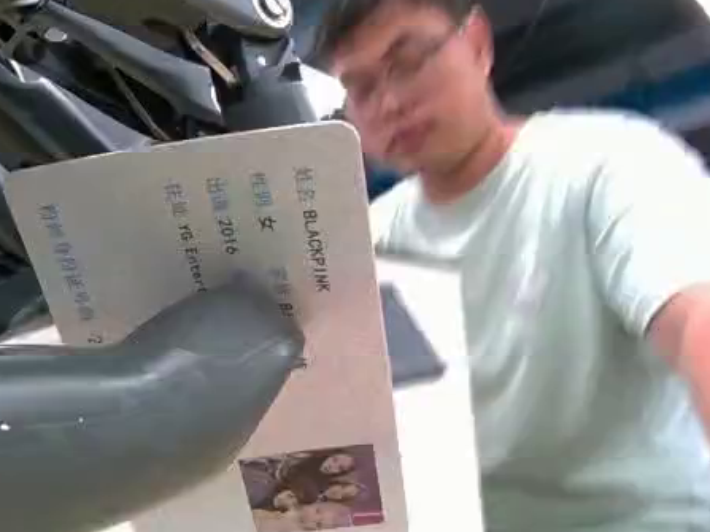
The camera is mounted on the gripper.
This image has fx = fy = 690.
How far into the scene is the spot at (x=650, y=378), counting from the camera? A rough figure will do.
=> 29 inches.
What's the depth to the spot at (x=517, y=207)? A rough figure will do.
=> 30 inches.
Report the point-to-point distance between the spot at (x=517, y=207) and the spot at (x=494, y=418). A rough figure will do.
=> 9 inches.
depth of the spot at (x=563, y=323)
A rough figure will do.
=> 29 inches.
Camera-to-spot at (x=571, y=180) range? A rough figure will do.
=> 29 inches.
